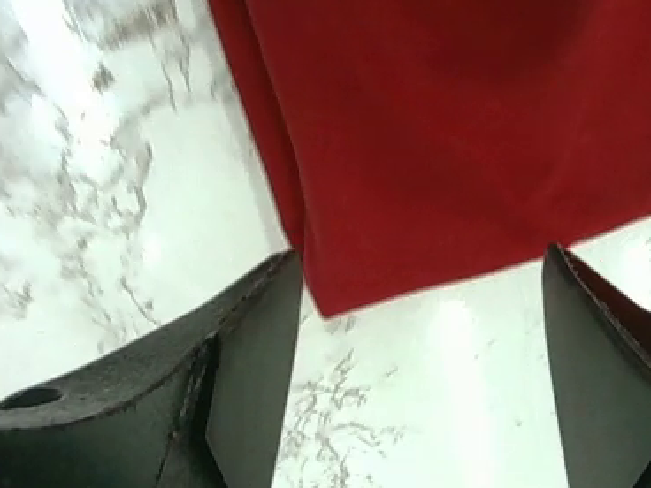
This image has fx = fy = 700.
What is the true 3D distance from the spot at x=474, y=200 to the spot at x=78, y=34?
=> Roughly 13.9 centimetres
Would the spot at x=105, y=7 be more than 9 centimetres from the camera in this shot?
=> Yes
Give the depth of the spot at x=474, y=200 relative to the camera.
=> Roughly 24.4 centimetres
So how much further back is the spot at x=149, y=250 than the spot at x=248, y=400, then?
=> Roughly 14.2 centimetres
